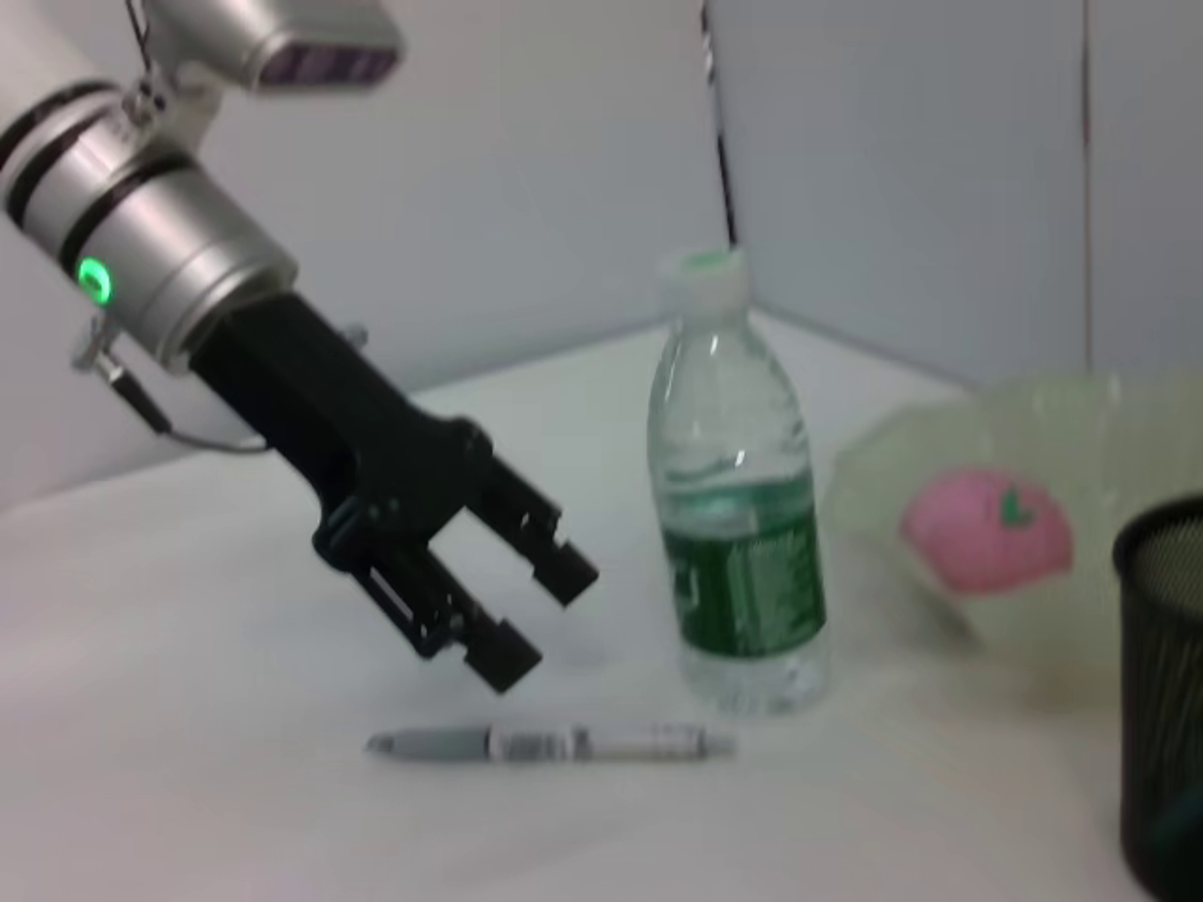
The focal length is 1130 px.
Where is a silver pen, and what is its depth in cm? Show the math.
Location: (546, 745)
Edge pixels: (367, 745), (735, 741)
Size in pixels = √((735 − 367)² + (745 − 741)²) = 368 px
Actual size ≈ 14.9 cm
Depth = focal length × actual size ÷ size in pixels = 1130 × 14.9 ÷ 368 = 45.8 cm
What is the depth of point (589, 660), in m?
0.500
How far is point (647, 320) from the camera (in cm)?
96.8
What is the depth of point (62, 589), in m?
0.658
